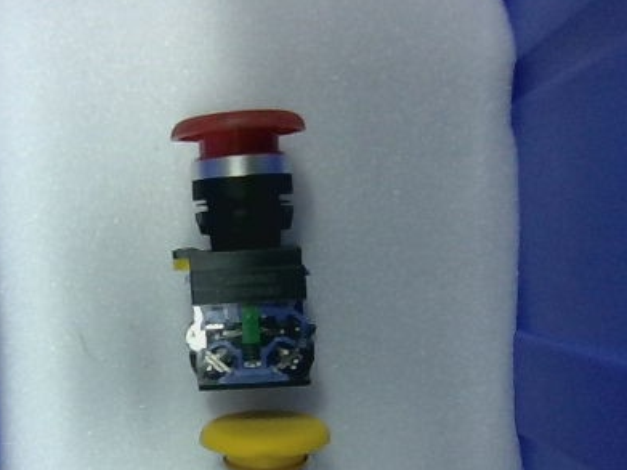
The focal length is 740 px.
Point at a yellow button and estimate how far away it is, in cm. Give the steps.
Position in the image: (260, 441)
Opposite edges: (201, 441), (327, 441)
Size in the image = 327 - 201 = 126 px
True size: about 3.8 cm
Distance = focal length * true size / size in the image = 740 * 3.8 / 126 = 22.3 cm
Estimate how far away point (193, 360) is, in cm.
21.6
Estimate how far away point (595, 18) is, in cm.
17.7
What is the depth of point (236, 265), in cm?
20.8
